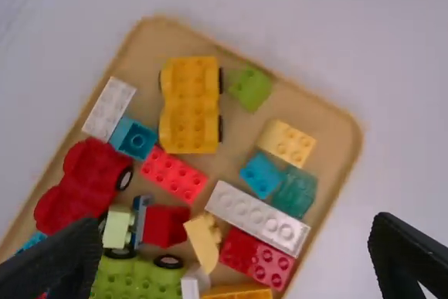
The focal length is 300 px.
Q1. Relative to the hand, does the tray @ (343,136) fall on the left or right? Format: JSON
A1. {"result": "right"}

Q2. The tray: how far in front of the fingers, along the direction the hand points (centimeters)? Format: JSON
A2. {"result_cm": 20.2}

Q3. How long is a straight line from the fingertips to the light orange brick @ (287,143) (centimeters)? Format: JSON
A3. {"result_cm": 20.7}

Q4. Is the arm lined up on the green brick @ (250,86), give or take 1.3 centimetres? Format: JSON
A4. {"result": false}

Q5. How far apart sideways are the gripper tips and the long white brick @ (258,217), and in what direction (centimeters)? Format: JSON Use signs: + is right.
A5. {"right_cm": 2.3}

